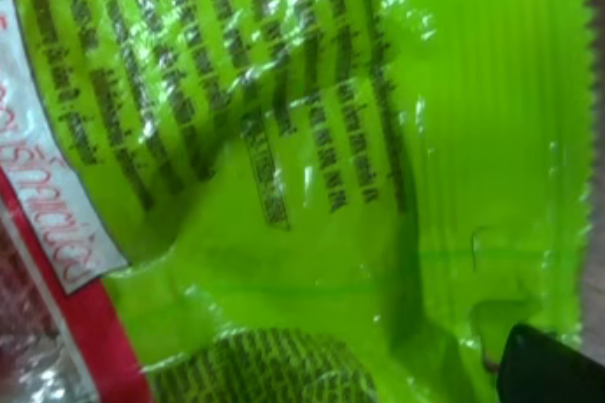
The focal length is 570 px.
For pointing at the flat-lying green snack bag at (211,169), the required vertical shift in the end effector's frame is up.
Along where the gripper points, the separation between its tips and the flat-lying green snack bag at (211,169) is 8 millimetres.
